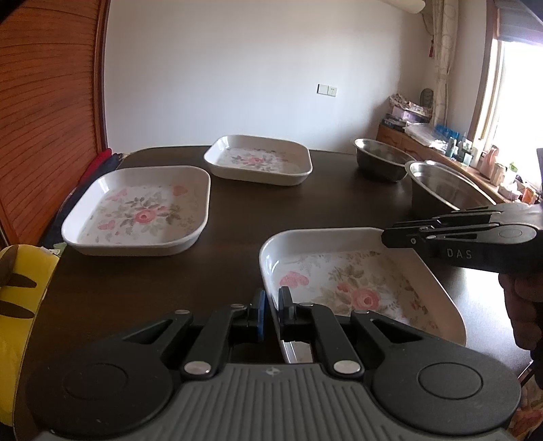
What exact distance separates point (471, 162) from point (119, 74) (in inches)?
106.31

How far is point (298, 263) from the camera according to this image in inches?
7.75

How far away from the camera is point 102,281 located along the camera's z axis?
0.161 m

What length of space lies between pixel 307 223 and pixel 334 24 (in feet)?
6.770

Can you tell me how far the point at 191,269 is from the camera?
0.185m

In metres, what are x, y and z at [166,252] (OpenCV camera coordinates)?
(-0.086, 0.014, 0.190)

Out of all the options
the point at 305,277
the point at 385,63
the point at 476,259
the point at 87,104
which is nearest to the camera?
the point at 476,259

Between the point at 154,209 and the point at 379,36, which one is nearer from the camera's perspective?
the point at 154,209

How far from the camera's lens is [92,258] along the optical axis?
17.7 centimetres

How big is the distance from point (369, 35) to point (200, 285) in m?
2.295

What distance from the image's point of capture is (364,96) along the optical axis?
183.3cm

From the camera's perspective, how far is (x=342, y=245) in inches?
8.28

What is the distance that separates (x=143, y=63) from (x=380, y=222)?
6.667 ft

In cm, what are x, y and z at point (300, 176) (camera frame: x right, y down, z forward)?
(3.3, -7.3, 30.6)

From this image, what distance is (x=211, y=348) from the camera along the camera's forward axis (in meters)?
0.067

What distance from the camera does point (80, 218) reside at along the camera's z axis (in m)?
0.201

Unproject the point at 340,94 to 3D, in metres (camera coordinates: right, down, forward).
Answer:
(0.547, -1.167, 1.807)

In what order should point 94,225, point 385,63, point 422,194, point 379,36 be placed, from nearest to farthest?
point 94,225 → point 422,194 → point 379,36 → point 385,63

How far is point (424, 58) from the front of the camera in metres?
1.597

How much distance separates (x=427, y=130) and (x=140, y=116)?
2.248 meters

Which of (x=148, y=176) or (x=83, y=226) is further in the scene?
(x=148, y=176)

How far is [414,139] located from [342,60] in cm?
85.1

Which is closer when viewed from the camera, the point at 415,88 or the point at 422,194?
the point at 422,194
